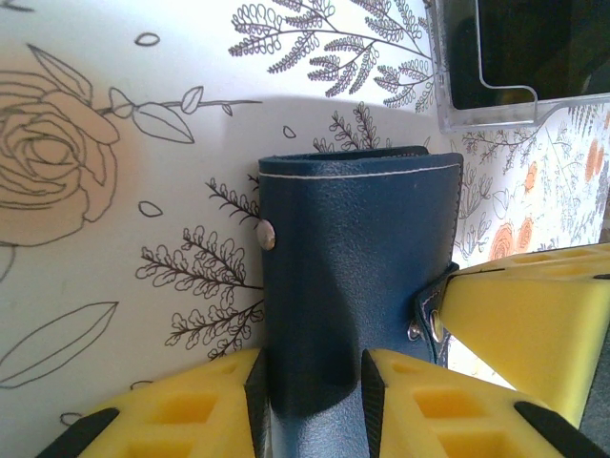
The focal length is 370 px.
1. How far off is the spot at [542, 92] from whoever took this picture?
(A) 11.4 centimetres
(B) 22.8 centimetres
A
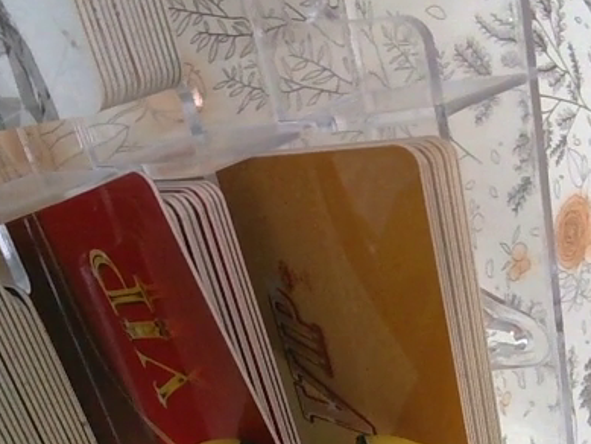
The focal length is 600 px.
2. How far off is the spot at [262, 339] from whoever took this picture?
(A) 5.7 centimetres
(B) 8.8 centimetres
B
